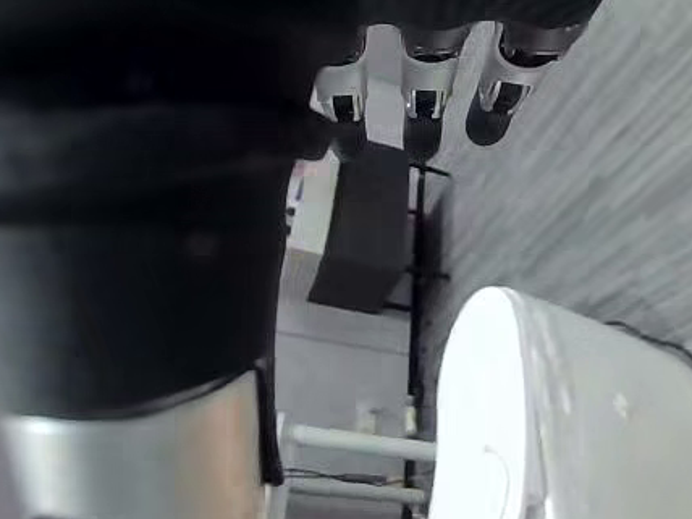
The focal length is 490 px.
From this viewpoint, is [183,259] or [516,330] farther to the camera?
[516,330]

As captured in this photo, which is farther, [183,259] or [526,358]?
[526,358]

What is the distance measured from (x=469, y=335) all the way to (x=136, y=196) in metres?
0.97

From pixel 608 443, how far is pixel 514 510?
0.600 ft

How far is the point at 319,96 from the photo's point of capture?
18.2 centimetres

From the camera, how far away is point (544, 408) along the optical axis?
72.8 cm

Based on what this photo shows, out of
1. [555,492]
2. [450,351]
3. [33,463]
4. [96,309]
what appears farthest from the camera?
[450,351]

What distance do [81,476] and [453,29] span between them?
110mm

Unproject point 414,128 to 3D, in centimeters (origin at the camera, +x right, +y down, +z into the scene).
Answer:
(2.9, -5.6, 20.4)

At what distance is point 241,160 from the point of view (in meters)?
0.07

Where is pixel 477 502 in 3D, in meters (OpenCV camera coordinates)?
(0.207, 0.380, 0.766)

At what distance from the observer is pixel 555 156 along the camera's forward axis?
60.26 inches

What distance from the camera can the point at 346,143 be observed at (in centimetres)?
19.9

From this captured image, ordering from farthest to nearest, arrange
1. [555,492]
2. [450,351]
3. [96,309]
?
[450,351], [555,492], [96,309]

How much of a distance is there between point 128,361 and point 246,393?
53 mm

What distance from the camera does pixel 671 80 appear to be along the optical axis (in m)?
1.10

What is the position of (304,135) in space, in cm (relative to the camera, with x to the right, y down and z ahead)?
(-0.6, -1.7, 6.6)

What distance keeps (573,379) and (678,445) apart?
18.9 cm

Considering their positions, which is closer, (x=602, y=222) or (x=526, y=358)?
(x=526, y=358)

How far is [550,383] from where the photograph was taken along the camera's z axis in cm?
75.2

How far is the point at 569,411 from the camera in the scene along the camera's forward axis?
734mm

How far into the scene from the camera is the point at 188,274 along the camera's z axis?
0.06 m

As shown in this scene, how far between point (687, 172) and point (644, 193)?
0.12 meters
